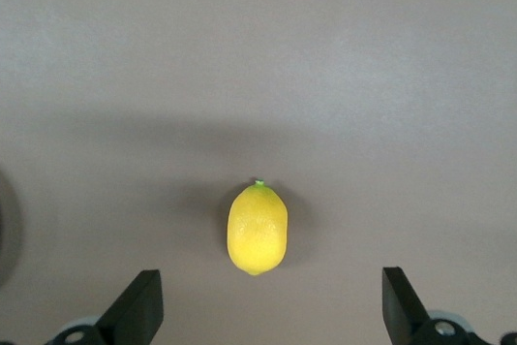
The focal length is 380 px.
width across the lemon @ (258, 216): 5.5 centimeters
